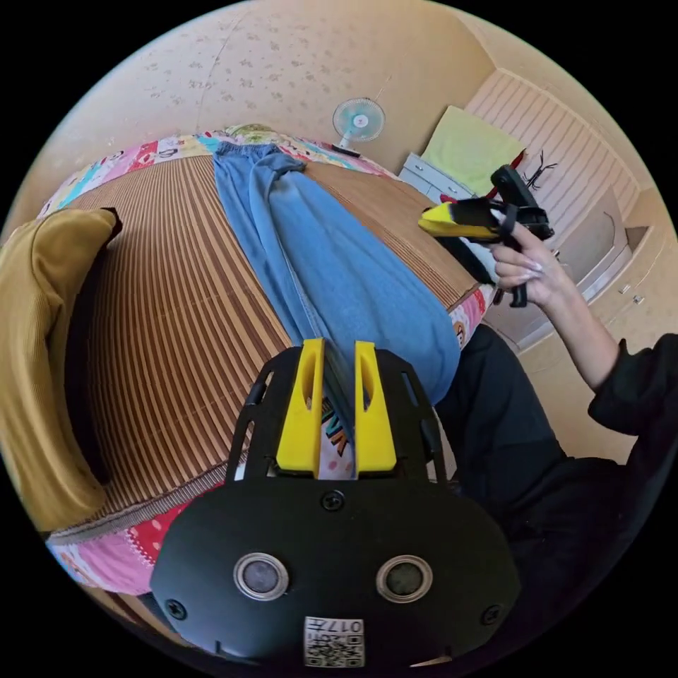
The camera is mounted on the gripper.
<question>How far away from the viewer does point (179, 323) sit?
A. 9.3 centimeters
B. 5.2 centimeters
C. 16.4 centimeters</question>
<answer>C</answer>
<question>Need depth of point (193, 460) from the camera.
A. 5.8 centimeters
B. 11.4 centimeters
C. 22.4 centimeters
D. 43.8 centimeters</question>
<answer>B</answer>
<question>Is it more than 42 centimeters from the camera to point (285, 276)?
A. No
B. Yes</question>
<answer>A</answer>
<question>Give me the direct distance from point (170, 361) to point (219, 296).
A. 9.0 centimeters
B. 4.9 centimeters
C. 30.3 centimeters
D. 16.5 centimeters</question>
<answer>A</answer>
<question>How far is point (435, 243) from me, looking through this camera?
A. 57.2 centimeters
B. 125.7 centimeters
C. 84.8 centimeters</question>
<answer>A</answer>
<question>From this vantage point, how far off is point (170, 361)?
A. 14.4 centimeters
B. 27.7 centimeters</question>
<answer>A</answer>
